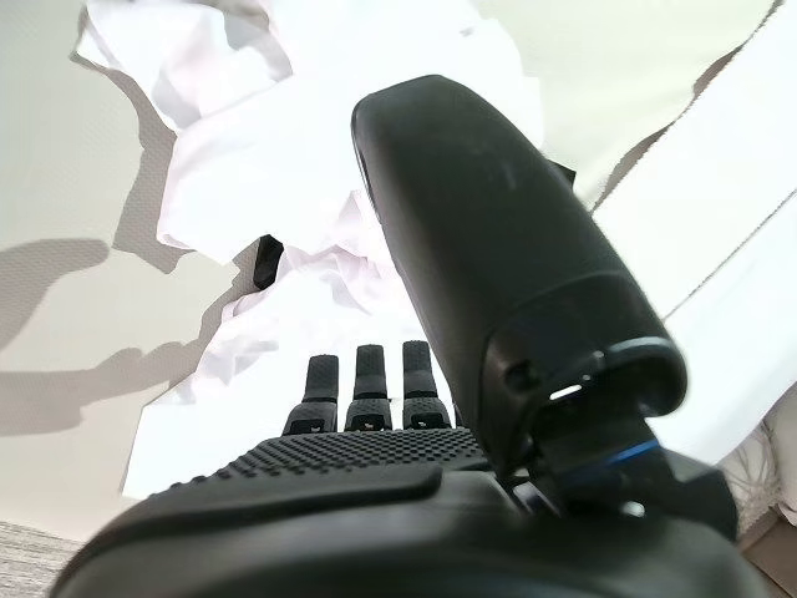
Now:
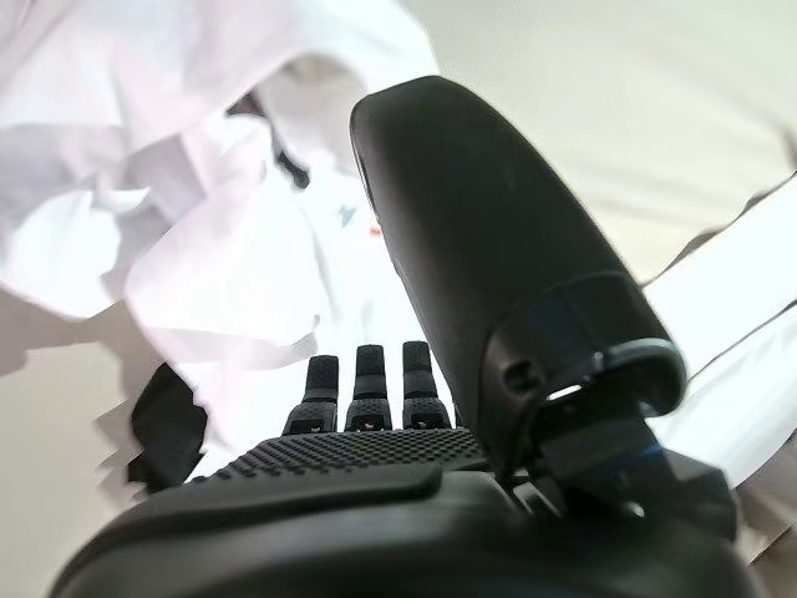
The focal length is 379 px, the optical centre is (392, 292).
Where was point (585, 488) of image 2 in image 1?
on the gripper
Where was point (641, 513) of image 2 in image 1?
on the gripper
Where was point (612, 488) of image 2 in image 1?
on the gripper
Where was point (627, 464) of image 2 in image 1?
on the gripper
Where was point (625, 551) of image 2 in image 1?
on the gripper
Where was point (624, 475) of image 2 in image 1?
on the gripper
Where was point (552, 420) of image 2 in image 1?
on the gripper
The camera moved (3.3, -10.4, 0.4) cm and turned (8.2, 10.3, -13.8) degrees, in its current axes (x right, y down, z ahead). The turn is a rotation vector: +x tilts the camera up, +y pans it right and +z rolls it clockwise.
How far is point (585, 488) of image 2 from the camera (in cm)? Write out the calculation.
Match in image 1: it moves with the camera, so can't triangulate
Estimated depth ≈ 4.8 cm
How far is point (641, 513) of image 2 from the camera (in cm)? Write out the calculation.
Match in image 1: it moves with the camera, so can't triangulate
Estimated depth ≈ 4.6 cm
